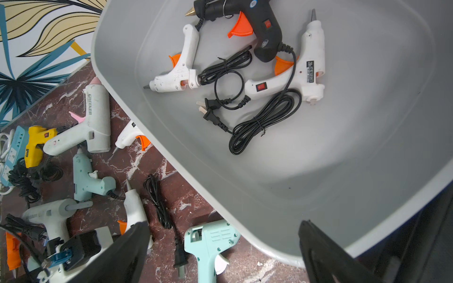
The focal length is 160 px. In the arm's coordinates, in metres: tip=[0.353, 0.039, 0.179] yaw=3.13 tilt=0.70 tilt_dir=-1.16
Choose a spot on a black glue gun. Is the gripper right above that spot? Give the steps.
Black glue gun: at (259, 26)
Where the gripper would land: (256, 193)
Error right in the picture ≈ 0.015 m
Error up in the picture ≈ 0.223 m
Picture right, in the arm's axes = (cos(yaw), sin(yaw)) = (cos(3.13), sin(3.13)) = (-1.000, 0.012)
Picture up, in the arm's axes = (-sin(yaw), cos(yaw)) = (-0.012, -1.000)
Move = error right × picture right + error up × picture up = 0.015 × (-1.000, 0.012) + 0.223 × (-0.012, -1.000) = (-0.018, -0.223) m
Goal = tip + move = (0.353, 0.039) + (-0.018, -0.223) = (0.335, -0.184) m
Distance to move = √((-0.018)² + (-0.223)²) = 0.224 m
Lined up (within 0.02 m)? 0.224 ≥ 0.02, so no
